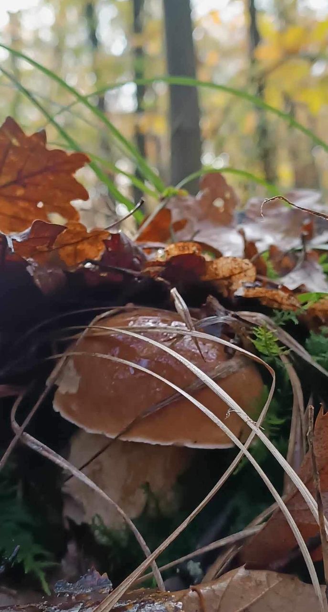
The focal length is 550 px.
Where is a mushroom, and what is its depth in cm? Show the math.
Location: (141, 392)
Edges: (71, 447), (236, 354)
Span in the image = sqrt((236 - 71)**2 + (447 - 354)**2) = 189 px
Actual span ~ 7.7 cm
Depth = focal length * actual span / span in the image = 550 * 7.7 / 189 = 22.4 cm
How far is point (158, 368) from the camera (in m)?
0.22
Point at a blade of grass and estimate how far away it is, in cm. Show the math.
Location: (112, 169)
Edges: (50, 141), (157, 193)
Span in the image = sqrt((157 - 50)**2 + (193 - 141)**2) = 119 px
Actual span ~ 8.1 cm
Depth = focal length * actual span / span in the image = 550 * 8.1 / 119 = 37.4 cm
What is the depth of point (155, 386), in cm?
21.9
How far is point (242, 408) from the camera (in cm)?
22.2
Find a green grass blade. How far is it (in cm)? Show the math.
Location: (231, 172)
Edges: (180, 180), (280, 190)
Span in the image = sqrt((280 - 180)**2 + (190 - 180)**2) = 100 px
Actual span ~ 7.1 cm
Depth = focal length * actual span / span in the image = 550 * 7.1 / 100 = 39.0 cm
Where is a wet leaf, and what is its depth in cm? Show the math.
Location: (272, 297)
Edges: (240, 290), (299, 303)
Span in the image = sqrt((299 - 240)**2 + (303 - 290)**2) = 60 px
Actual span ~ 2.8 cm
Depth = focal length * actual span / span in the image = 550 * 2.8 / 60 = 25.7 cm
